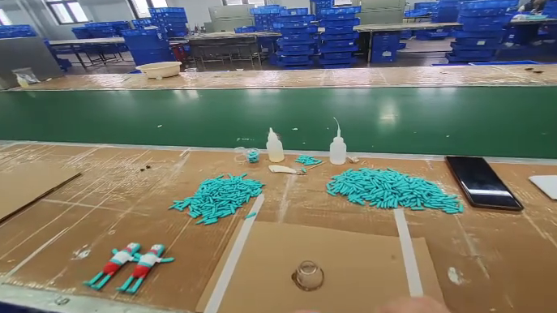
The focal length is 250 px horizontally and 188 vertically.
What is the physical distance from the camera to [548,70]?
1043 millimetres

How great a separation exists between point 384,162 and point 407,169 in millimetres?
51

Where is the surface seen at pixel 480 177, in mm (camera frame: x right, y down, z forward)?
(400, 56, 499)

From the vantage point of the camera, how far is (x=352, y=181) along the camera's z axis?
20.32 inches

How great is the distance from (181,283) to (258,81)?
3.729 ft

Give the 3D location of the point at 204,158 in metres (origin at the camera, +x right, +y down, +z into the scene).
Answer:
(-0.186, 0.005, 0.665)

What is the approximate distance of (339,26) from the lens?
3.110 m

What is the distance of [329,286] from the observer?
14.57 inches

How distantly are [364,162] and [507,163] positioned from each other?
0.305 meters

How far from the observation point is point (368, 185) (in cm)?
50.0

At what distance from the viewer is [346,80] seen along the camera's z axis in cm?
113.8

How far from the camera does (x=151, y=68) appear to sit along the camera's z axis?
5.147 ft

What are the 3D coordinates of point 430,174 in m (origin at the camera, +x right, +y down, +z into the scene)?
(0.314, 0.050, 0.525)

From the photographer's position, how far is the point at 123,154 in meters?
0.735

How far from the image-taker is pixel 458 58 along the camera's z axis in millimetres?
3510
